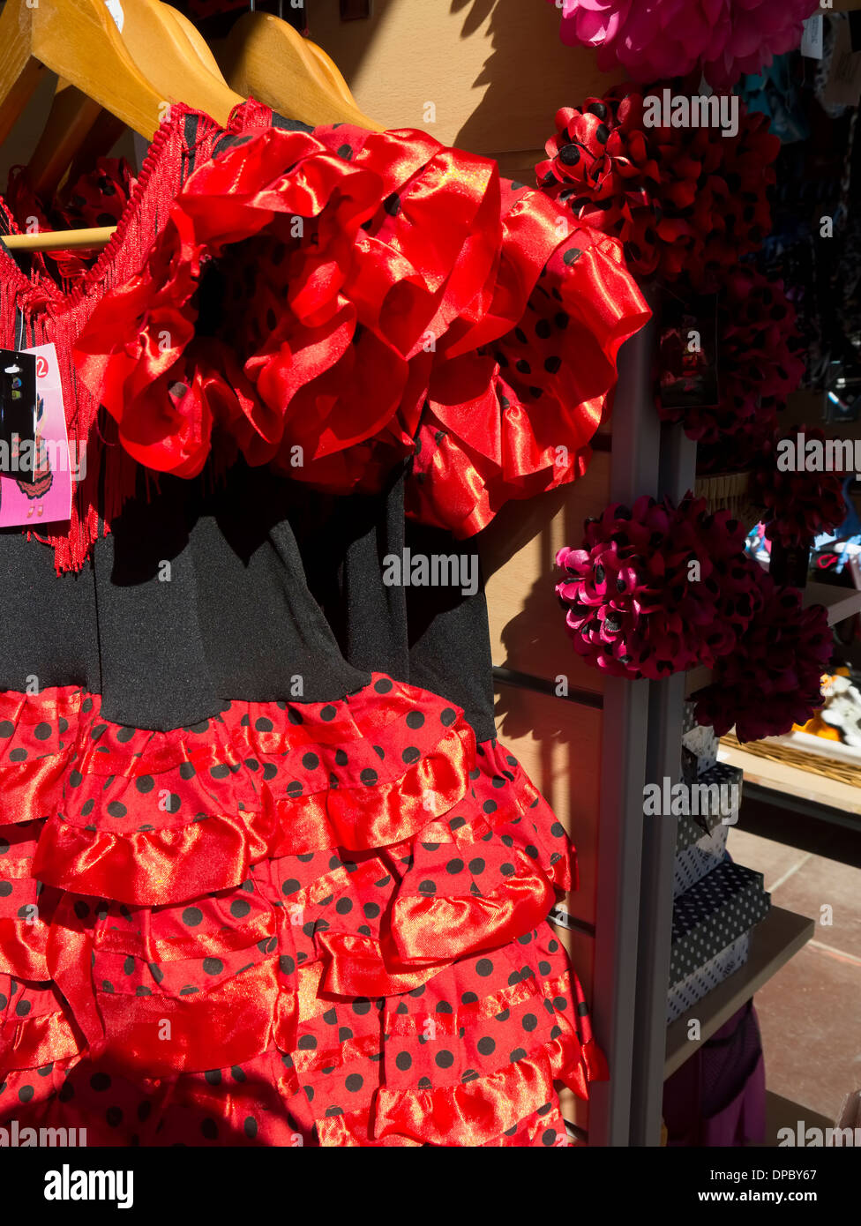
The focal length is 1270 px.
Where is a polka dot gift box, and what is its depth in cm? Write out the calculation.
Pixel: (714, 923)
Edges: (668, 1019), (746, 868)
Span in pixels = sqrt((746 - 668)^2 + (1019 - 868)^2) = 170 px
Actual span ≈ 12.3 cm
Depth = focal length * actual span / span in pixels = 1270 * 12.3 / 170 = 91.9 cm
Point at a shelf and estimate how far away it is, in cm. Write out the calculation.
Pixel: (740, 983)
Edges: (663, 1075), (802, 916)
Span in pixels = sqrt((802 - 663)^2 + (1075 - 916)^2) = 211 px
Actual span ≈ 16.0 cm
Depth = focal length * actual span / span in pixels = 1270 * 16.0 / 211 = 96.3 cm
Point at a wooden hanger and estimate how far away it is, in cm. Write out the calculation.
Pixel: (288, 72)
Edges: (229, 34), (378, 131)
Span in pixels = sqrt((378 - 229)^2 + (131 - 34)^2) = 178 px
Actual span ≈ 9.8 cm
Depth = focal length * actual span / span in pixels = 1270 * 9.8 / 178 = 69.9 cm
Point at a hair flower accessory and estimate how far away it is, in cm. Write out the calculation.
Pixel: (663, 185)
Edges: (549, 144), (769, 225)
Span in pixels = sqrt((769 - 549)^2 + (225 - 144)^2) = 234 px
Actual span ≈ 12.0 cm
Depth = focal length * actual span / span in pixels = 1270 * 12.0 / 234 = 65.1 cm
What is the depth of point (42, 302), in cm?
70.1
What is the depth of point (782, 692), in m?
0.85
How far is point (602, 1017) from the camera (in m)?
0.78
